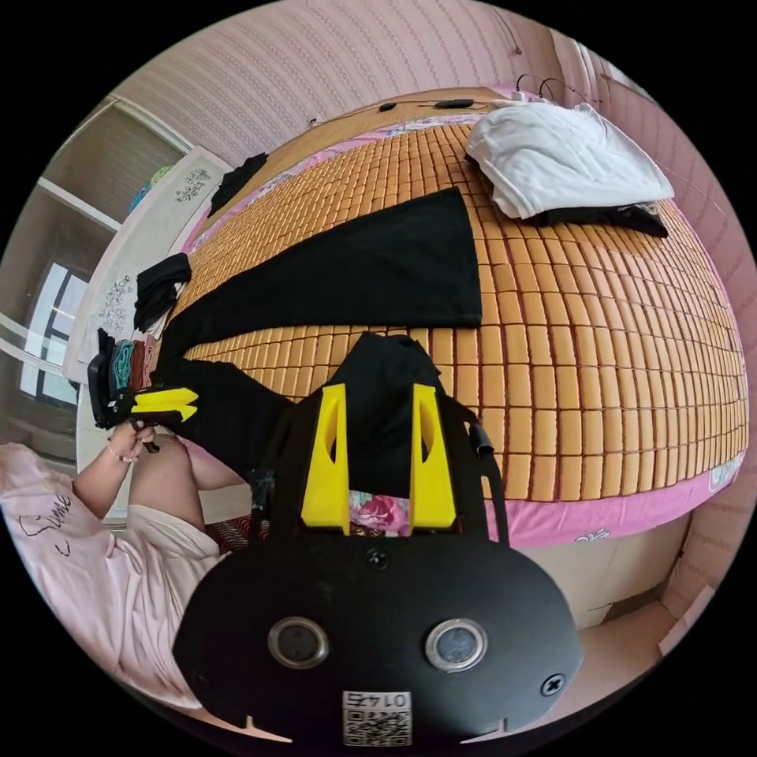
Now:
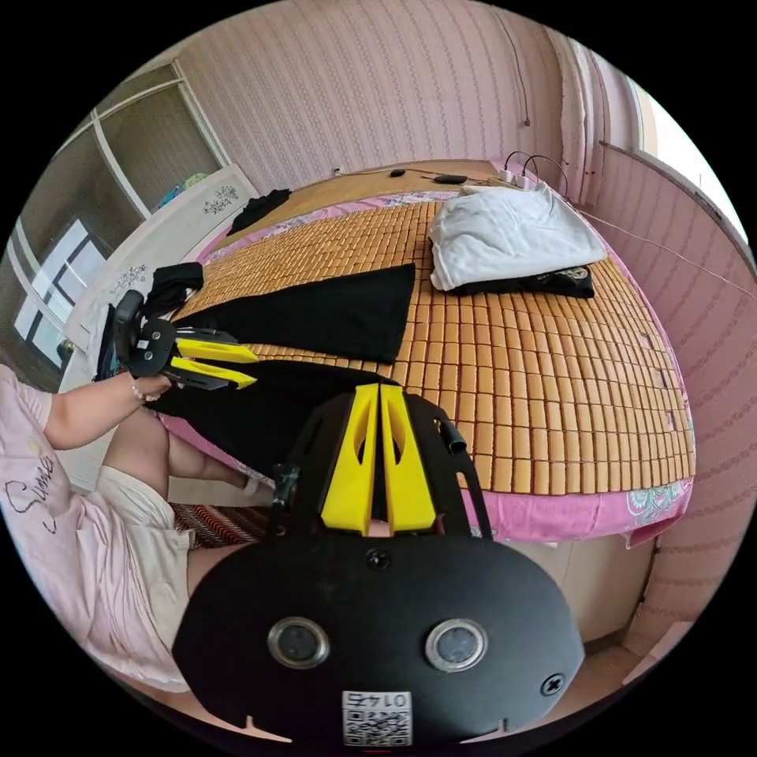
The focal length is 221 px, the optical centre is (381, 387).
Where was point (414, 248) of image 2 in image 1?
[448, 172]
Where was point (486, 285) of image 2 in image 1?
[569, 214]
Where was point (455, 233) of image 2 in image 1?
[511, 147]
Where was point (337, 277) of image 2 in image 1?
[352, 220]
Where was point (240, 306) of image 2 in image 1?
[235, 287]
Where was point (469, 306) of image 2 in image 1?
[556, 240]
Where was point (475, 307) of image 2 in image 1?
[563, 242]
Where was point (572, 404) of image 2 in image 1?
[681, 375]
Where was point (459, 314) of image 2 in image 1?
[547, 251]
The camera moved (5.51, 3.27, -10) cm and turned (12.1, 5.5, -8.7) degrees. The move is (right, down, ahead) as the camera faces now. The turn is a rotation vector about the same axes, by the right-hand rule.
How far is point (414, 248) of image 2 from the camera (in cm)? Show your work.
Same point in image 1: (448, 172)
Lens distortion: too large to triangulate
Depth by eye ≈ 41.7 cm
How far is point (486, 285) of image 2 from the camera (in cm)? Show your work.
Same point in image 1: (569, 214)
Lens distortion: too large to triangulate
Depth by eye ≈ 29.5 cm
